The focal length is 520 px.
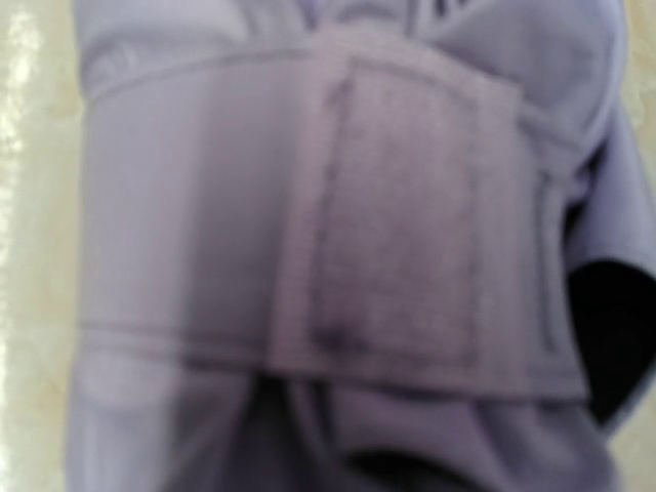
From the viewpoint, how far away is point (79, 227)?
0.089 m

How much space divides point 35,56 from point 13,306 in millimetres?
47

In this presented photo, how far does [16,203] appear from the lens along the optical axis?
86 millimetres

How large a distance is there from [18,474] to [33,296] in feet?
0.106

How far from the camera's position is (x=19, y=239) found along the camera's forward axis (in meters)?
0.086

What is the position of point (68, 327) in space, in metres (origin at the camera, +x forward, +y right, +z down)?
(0.087, -0.045, 0.014)

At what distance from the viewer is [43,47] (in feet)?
0.294

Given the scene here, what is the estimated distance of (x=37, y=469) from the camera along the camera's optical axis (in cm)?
8.2

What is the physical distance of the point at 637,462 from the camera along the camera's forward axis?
117 mm

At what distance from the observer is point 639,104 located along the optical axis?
0.422 feet

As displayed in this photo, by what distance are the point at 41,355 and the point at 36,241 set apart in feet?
0.066

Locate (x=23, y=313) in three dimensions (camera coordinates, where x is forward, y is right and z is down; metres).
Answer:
(0.085, -0.053, 0.012)

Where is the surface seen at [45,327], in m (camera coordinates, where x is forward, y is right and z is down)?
(0.086, -0.049, 0.014)

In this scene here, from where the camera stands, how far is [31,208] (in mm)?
87

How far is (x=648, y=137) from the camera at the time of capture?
0.128m

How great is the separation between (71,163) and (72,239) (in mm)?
14

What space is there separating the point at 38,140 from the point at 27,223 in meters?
0.015
